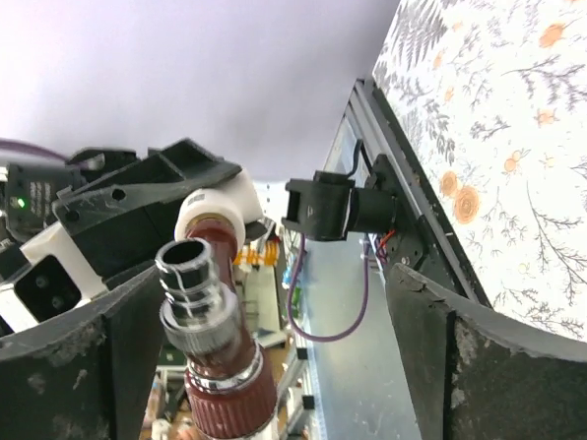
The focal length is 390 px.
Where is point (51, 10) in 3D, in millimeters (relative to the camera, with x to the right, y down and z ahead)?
(-377, -327, 592)

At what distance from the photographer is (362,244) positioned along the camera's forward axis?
0.625 meters

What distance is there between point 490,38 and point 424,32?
140 millimetres

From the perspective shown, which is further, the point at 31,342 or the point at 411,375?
the point at 411,375

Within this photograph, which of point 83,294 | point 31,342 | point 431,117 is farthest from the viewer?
point 431,117

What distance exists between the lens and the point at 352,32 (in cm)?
67.5

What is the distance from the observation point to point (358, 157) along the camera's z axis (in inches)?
27.18

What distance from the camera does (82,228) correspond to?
242 mm

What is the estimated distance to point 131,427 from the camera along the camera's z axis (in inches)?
3.86

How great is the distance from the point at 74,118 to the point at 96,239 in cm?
58.5

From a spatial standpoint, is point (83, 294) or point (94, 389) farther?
point (83, 294)

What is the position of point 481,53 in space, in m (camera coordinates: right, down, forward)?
(0.193, -0.171, 0.400)

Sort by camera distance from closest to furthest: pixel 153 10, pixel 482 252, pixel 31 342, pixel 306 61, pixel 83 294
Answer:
pixel 31 342, pixel 83 294, pixel 482 252, pixel 153 10, pixel 306 61

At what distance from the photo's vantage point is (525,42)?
346mm

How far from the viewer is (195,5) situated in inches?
24.14

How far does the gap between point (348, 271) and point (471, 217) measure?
0.319 meters

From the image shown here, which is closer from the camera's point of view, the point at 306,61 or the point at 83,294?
the point at 83,294

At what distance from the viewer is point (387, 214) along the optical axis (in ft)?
1.680

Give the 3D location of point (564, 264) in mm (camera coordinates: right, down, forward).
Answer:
(203, 33, 290)

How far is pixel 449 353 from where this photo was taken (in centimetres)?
8.7

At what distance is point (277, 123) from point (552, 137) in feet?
1.798

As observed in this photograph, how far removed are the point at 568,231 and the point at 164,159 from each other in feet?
0.978

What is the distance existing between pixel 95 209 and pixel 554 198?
1.101 ft
